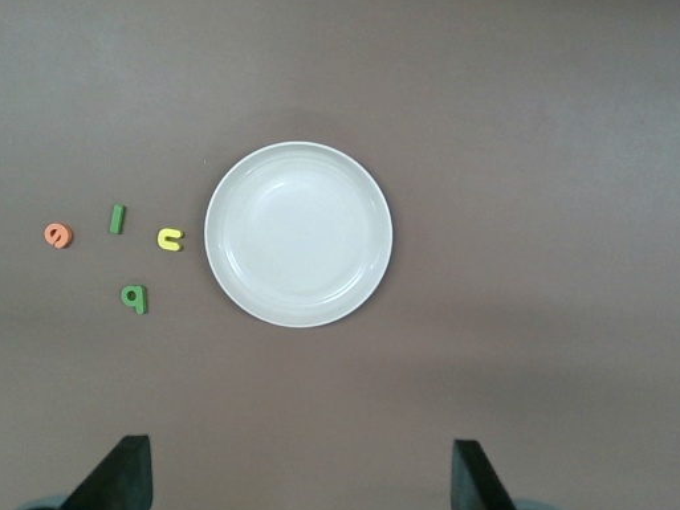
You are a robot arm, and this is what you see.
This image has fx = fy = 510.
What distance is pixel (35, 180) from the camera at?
55.4 cm
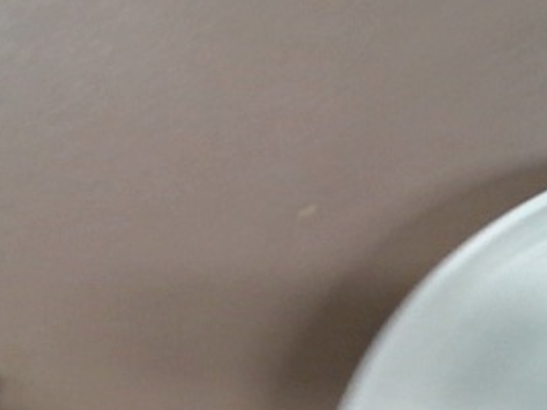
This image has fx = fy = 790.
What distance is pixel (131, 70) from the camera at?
21.5 cm
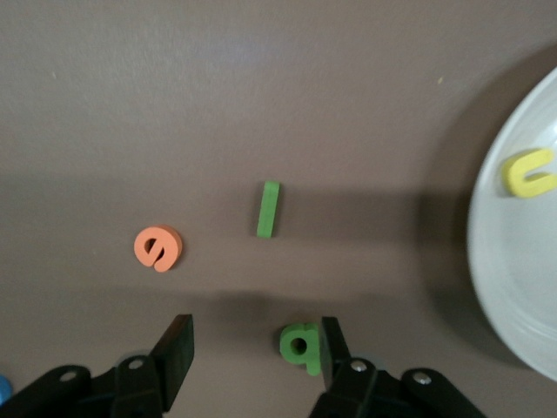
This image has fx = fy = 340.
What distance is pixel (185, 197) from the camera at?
19.4 cm
